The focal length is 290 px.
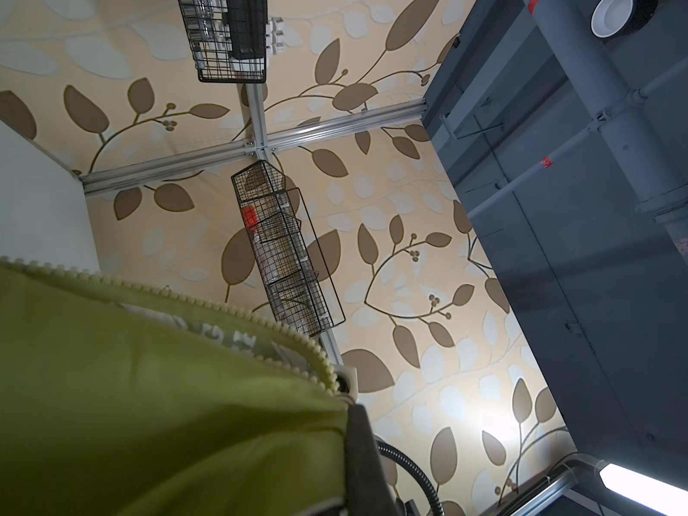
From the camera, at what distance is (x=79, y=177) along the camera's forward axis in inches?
26.23

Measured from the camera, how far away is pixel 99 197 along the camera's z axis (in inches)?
27.85

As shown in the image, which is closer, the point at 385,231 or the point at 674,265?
the point at 385,231

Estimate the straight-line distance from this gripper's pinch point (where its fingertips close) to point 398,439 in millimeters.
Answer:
704

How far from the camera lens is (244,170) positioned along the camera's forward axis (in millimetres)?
713

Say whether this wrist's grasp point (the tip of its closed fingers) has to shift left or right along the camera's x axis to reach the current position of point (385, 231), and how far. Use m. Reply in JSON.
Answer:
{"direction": "right", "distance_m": 0.120}

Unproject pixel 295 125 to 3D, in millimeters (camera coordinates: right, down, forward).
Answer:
(-136, -345, 803)

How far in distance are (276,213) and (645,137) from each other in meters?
1.813

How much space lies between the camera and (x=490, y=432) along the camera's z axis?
2.382 feet

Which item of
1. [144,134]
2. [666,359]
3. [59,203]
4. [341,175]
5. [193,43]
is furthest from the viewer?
[666,359]

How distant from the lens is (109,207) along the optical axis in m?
0.706

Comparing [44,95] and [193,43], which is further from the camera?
[44,95]

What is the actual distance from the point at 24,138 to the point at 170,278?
34.6 cm

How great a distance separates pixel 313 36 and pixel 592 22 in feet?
5.279

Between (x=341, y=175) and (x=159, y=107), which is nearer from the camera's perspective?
(x=159, y=107)

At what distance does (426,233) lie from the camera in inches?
33.07

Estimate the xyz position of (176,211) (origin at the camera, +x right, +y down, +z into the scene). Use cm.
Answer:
(-42.7, -11.1, 73.4)

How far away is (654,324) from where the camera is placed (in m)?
2.235

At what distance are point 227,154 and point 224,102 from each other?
0.483 ft

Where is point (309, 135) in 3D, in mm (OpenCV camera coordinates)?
(-99, -331, 831)

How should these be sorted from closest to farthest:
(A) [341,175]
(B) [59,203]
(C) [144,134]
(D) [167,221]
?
1. (B) [59,203]
2. (C) [144,134]
3. (D) [167,221]
4. (A) [341,175]

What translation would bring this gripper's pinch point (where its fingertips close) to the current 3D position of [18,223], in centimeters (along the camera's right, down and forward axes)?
(-48.8, -9.9, 33.7)

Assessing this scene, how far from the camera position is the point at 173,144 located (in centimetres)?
70.0

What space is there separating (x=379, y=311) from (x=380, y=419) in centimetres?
24.0

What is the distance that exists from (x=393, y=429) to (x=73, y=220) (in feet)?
2.638

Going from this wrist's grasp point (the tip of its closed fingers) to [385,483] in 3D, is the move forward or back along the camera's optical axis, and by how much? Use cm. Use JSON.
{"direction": "back", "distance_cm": 3.1}

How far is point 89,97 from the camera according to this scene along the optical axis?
0.521 meters
